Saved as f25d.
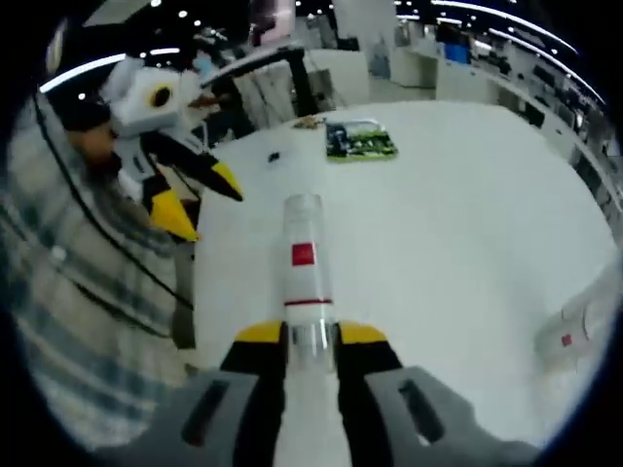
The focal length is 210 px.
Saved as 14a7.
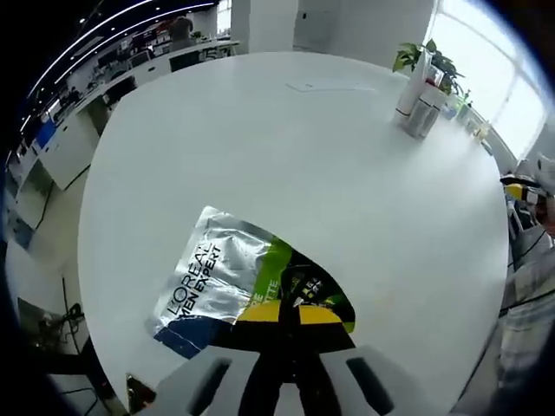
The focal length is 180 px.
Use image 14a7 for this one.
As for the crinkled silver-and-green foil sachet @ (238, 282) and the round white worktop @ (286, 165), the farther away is the round white worktop.
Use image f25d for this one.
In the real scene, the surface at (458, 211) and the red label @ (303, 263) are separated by 0.220 meters, point to point.
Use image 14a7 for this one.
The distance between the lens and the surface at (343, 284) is 0.136 meters.
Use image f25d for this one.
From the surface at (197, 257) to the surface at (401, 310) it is 0.247 meters.
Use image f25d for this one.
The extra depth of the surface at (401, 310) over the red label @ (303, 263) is 0.046 meters.
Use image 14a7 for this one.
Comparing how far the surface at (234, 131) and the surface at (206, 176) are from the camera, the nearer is the surface at (206, 176).
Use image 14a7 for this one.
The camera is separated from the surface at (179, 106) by 0.268 meters.
